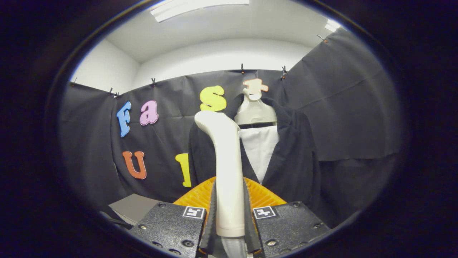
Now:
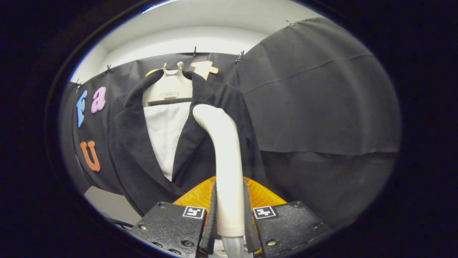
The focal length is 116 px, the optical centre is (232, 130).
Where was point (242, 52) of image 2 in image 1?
[284, 67]
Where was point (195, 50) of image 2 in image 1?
[242, 67]
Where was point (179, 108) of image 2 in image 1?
[269, 131]
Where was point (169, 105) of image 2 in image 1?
[260, 128]
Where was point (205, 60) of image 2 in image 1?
[254, 78]
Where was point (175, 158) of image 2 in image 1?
[267, 170]
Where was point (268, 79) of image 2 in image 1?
[316, 97]
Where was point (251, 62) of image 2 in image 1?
[296, 79]
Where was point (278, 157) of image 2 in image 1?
[325, 165]
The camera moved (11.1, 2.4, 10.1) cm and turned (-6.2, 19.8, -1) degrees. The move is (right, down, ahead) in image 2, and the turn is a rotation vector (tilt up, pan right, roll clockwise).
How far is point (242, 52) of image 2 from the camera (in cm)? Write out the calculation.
Match in image 1: (284, 67)
Lens distortion: too large to triangulate
Estimated depth ~ 80.3 cm
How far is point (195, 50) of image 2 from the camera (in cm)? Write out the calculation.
Match in image 1: (242, 67)
Lens distortion: too large to triangulate
Estimated depth ~ 66.3 cm
